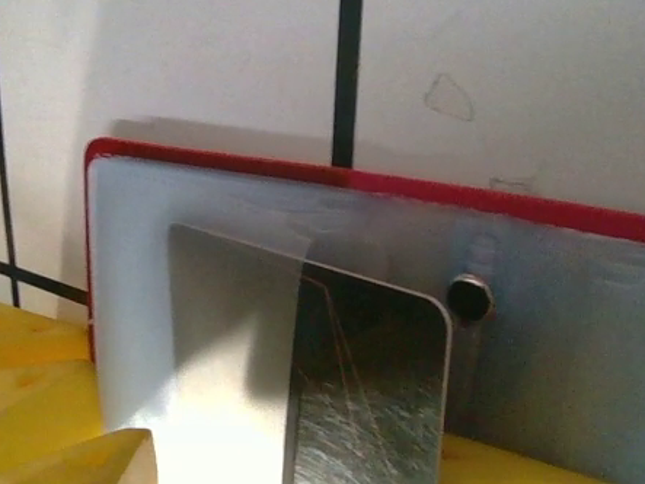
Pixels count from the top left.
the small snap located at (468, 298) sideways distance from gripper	Right: 2.8 cm.
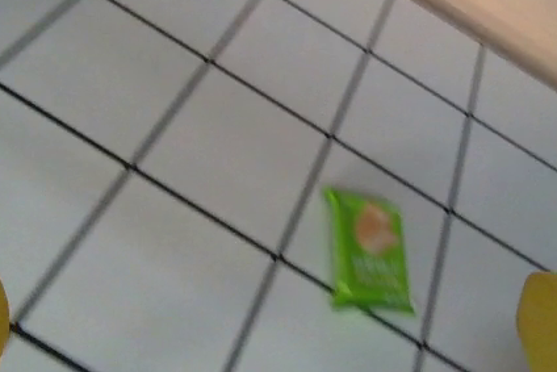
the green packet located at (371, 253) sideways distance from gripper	Right: 6.7 cm.
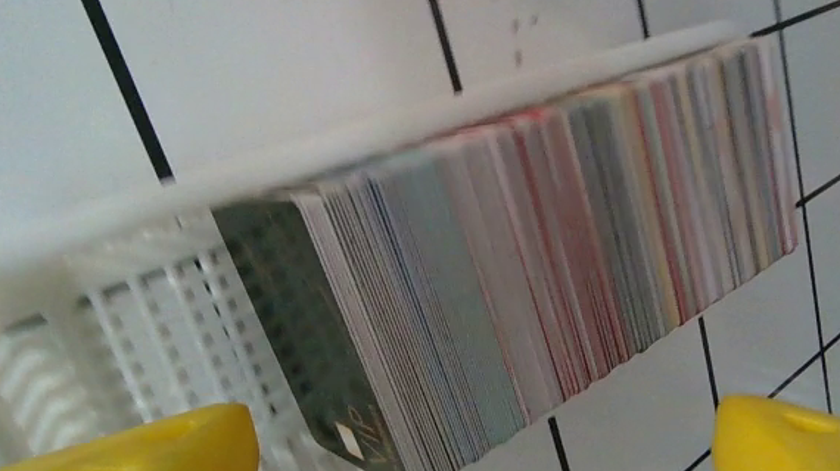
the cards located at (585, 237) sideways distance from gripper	Right: 3.2 cm.
